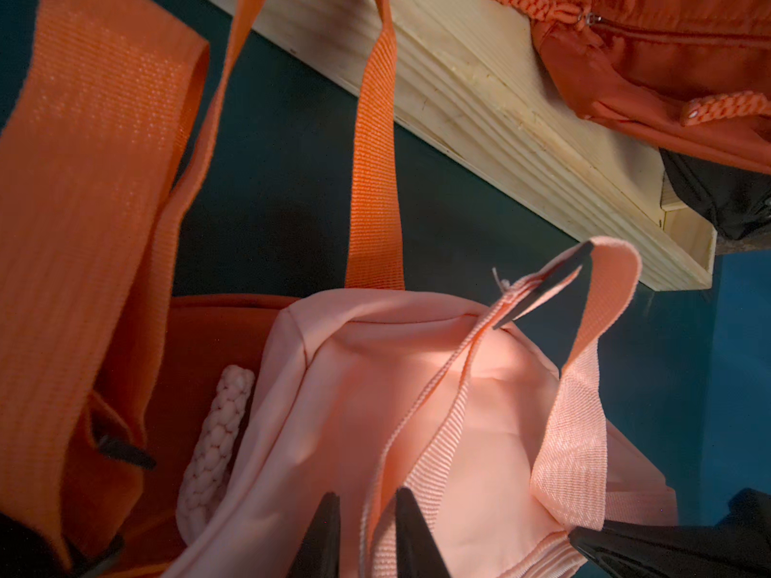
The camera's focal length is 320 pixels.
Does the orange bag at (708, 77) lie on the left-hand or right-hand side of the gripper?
right

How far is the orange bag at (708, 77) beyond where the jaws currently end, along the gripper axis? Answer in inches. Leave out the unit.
7.7

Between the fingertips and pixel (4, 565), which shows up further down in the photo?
pixel (4, 565)

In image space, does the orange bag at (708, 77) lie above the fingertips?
yes

